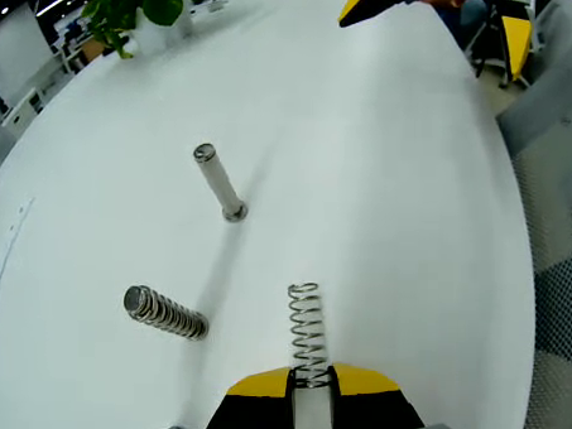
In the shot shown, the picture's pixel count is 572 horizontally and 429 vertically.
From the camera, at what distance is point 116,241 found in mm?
190

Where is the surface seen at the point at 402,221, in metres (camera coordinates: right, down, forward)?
(0.074, 0.003, 0.160)

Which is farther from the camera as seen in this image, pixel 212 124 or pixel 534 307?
pixel 212 124

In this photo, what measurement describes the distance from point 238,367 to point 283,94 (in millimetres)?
246

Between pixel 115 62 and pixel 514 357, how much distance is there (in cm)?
93.0

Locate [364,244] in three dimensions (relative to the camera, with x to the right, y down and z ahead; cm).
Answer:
(4.7, 1.7, 15.5)

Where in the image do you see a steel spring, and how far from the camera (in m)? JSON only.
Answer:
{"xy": [307, 323], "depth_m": 0.135}

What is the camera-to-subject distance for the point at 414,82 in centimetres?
24.9

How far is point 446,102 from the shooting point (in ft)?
0.738

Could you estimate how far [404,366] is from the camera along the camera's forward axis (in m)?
0.113

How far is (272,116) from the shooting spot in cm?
23.7

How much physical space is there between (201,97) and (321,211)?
21.5 centimetres

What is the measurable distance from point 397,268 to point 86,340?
0.750 ft

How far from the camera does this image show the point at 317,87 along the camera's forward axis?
0.256 meters

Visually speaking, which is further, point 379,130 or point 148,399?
point 379,130

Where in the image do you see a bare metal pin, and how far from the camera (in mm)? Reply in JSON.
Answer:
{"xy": [220, 182], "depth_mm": 152}

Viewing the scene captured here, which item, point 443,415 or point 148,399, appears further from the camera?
point 148,399

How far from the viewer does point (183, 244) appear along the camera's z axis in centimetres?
17.6

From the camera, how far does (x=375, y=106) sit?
227 mm
